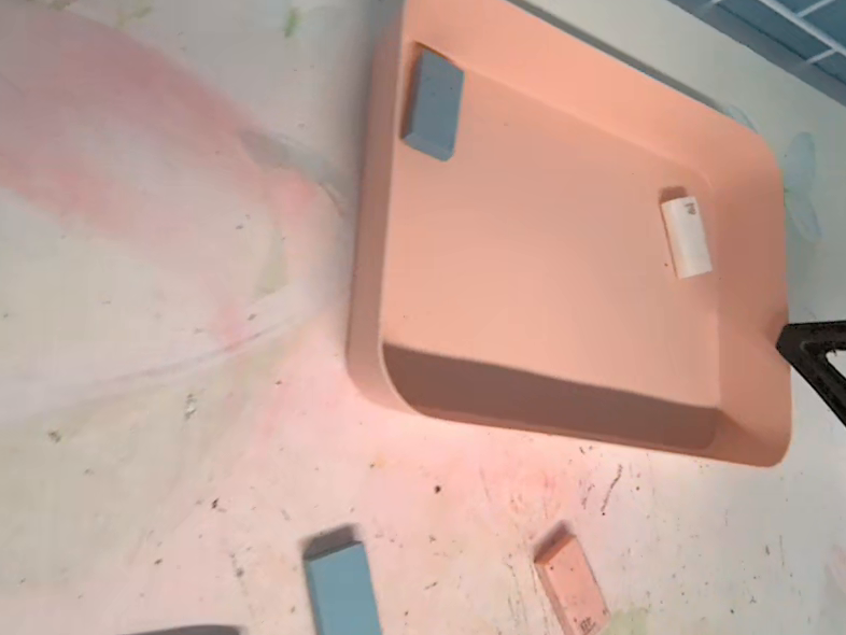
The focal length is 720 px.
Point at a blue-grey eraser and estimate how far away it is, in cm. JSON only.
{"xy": [435, 108], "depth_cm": 35.1}
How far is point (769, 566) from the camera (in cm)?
45.2
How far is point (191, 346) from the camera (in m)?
0.278
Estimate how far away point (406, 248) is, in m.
0.336
